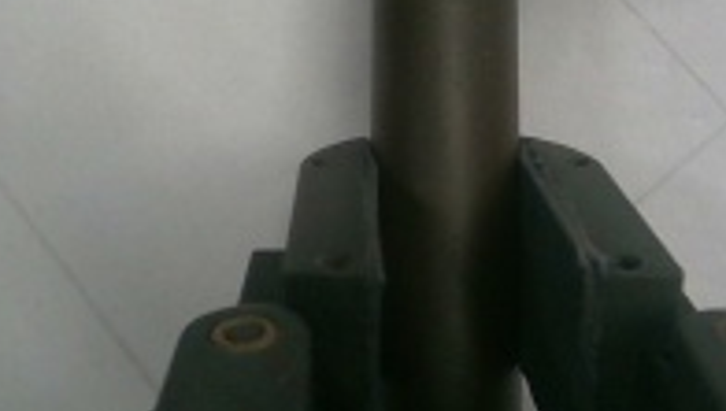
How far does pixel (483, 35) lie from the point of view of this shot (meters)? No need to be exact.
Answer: about 0.09m
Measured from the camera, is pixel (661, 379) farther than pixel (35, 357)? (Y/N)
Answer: N
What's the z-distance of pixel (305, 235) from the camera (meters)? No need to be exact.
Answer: about 0.08m
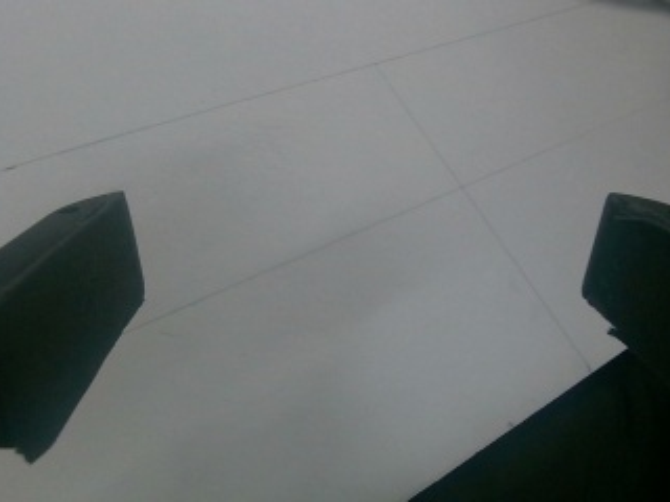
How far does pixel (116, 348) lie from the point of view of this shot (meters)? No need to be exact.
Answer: about 0.17m
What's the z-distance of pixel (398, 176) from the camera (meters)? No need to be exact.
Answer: about 0.24m
